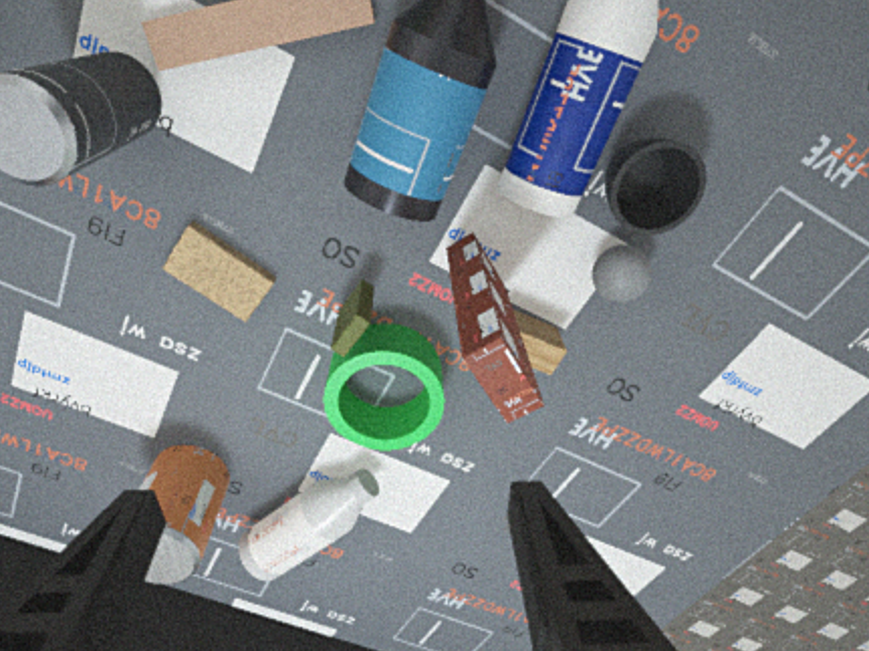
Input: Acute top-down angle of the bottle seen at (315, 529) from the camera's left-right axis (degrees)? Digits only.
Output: 40
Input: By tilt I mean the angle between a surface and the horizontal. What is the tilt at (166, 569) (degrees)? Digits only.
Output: 0
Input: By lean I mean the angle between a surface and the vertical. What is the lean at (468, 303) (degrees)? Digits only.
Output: 0
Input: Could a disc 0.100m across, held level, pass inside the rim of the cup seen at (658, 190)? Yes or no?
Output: no
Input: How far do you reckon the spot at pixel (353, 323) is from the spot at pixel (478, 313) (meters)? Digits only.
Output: 0.111
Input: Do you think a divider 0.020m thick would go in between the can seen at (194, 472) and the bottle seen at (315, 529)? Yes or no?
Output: yes
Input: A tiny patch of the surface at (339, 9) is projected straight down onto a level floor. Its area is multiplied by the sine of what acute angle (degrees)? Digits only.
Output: 90
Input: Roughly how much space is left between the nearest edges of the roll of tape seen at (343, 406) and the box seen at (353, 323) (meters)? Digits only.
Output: 0.012
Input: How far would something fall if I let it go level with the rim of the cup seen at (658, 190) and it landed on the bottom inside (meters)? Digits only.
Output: 0.043
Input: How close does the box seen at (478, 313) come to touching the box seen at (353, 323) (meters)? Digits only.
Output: 0.065
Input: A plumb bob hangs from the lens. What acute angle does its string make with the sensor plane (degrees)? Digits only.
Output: 62
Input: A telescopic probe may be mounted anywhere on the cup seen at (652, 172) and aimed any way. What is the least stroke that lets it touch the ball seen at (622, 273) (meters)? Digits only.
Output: 0.019
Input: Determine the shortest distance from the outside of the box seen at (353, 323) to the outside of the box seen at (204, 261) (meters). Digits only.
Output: 0.056
